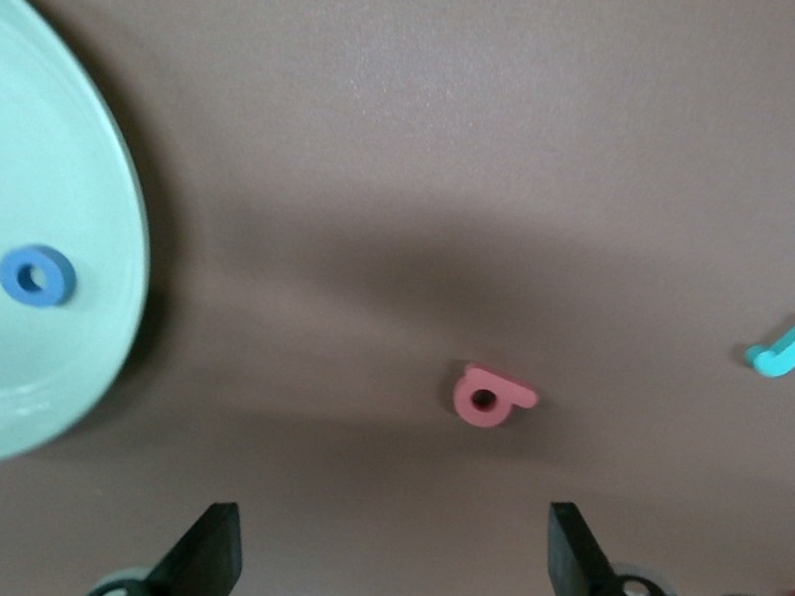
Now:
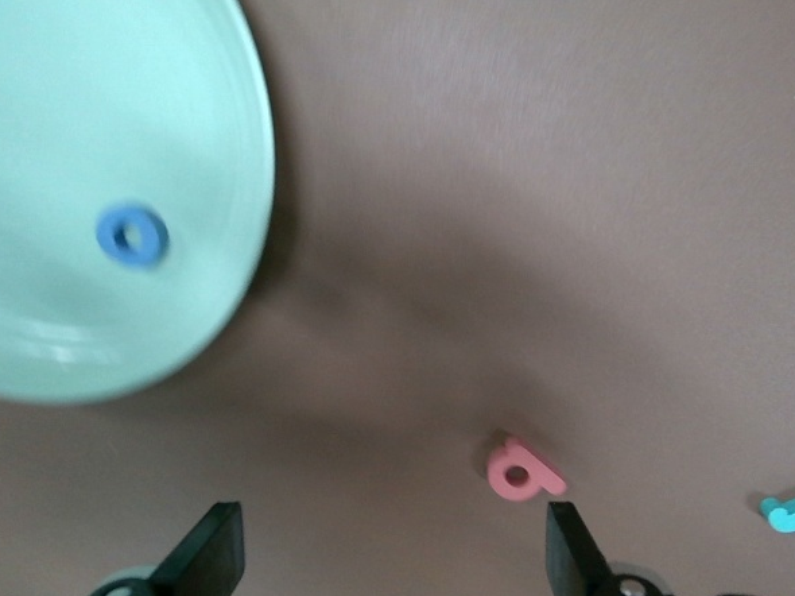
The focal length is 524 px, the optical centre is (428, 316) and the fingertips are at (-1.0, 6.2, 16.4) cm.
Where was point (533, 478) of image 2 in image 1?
[502, 398]
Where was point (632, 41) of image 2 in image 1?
out of view
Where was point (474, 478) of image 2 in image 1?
[441, 414]
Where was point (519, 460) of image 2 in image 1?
[483, 384]
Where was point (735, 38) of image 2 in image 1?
out of view
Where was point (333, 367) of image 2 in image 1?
[271, 350]
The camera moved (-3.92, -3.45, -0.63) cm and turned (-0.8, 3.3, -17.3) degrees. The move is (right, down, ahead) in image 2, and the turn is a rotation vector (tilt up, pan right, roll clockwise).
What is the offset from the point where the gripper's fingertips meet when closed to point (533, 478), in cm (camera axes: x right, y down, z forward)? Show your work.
In image 1: (502, 398)
Lens distortion: small
Without the rotation = (502, 398) rotated by (0.8, -3.3, 17.3) degrees = (445, 404)
Parallax in x = 445 - 533 = -88 px
Pixels from centre = 445 - 428 = 17 px
Depth = (focal length · move right - pixels from centre · move ahead) / parallax = (524 · (-3.92) - 17 · (-0.63)) / (-88) = (-2054.08 - (-10.71)) / (-88) = -2043.37 / (-88) = 23.2 cm
Right of the camera = (x - centre x) · depth / focal length = (533 - 428) · 23.2 / 524 = 4.6 cm
Down from the camera = (y - centre y) · depth / focal length = (478 - 316) · 23.2 / 524 = 7.2 cm
Offset = (right, down, depth) - fingertips = (4.6, 7.2, 23.2) - (-1.0, 6.2, 16.4) = (5.6, 1.0, 6.8) cm
If I closed now, would that point be between the fingertips? no
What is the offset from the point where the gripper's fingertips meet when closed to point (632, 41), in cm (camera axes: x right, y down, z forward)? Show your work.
In image 1: out of view, so can't triangulate
Estimated depth ≈ 18.4 cm
Right of the camera = (x - centre x) · depth / focal length = (632 - 428) · 18.4 / 524 = 7.2 cm
Down from the camera = (y - centre y) · depth / focal length = (41 - 316) · 18.4 / 524 = -9.7 cm
Offset = (right, down, depth) - fingertips = (7.2, -9.7, 18.4) - (-1.0, 6.2, 16.4) = (8.2, -15.9, 2.0) cm
If I closed now, would that point be between the fingertips? no
